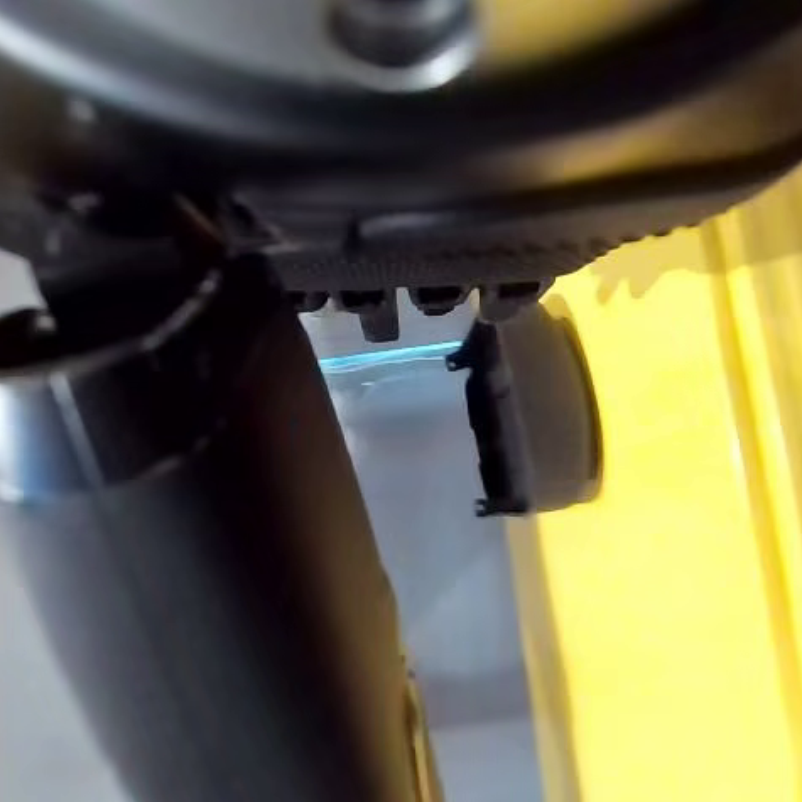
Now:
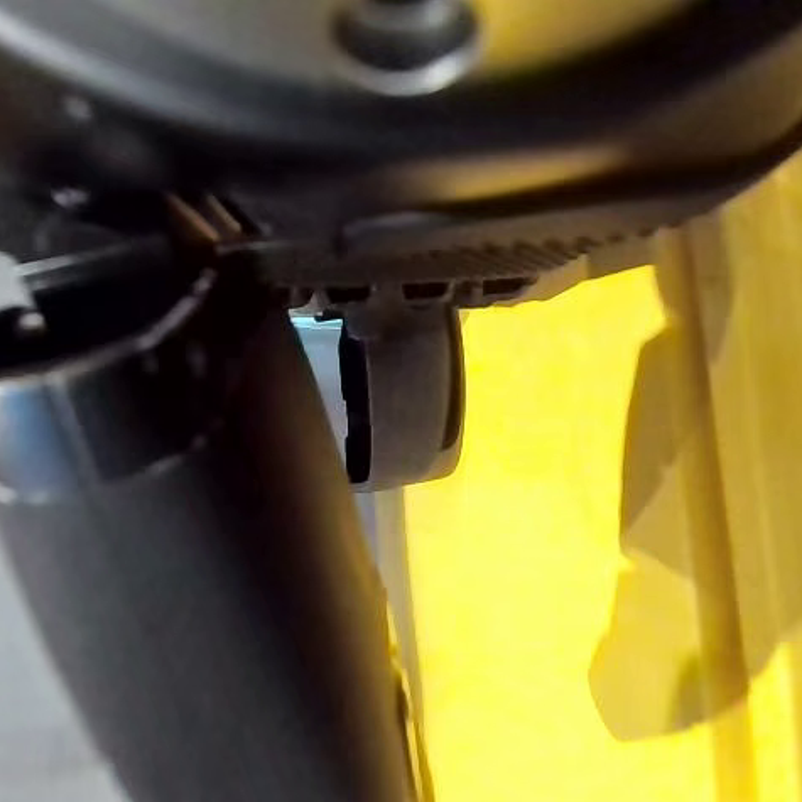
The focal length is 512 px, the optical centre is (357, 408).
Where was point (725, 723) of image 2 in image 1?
[787, 701]
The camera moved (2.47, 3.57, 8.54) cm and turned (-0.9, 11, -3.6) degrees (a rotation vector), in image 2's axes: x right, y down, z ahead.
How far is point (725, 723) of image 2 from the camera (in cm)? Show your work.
In image 1: (787, 701)
Lens distortion: small
Corrected for the turn = (787, 701) rotated by (0.9, -11, 3.6) degrees = (623, 676)
Parallax in x = 623 − 725 = -102 px
Pixels from centre = 623 − 357 = 266 px
Depth = (focal length × move right − pixels from centre × move ahead) ÷ parallax = (512 × 2.47 − 266 × 8.54) ÷ (-102) = (1264.64 − 2271.64) ÷ (-102) = -1007 ÷ (-102) = 9.9 cm
